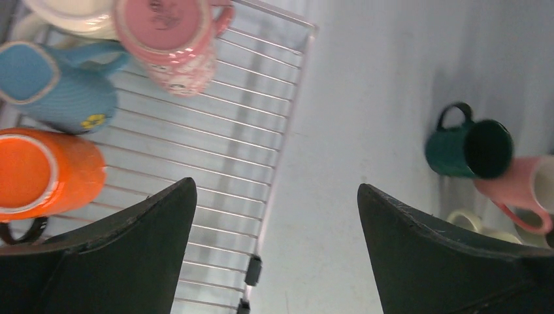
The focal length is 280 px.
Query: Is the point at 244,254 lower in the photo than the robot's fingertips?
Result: yes
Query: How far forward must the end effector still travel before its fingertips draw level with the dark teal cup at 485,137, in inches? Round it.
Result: 9 in
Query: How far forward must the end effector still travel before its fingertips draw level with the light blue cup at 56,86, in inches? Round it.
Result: 5 in
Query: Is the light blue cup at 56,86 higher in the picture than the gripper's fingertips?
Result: yes
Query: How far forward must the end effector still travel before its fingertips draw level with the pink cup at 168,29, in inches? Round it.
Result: 6 in
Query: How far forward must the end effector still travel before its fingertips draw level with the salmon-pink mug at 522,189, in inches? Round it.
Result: 5 in
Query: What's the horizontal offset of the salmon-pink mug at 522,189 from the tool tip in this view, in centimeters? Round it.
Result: right: 36 cm
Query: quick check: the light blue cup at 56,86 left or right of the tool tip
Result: left
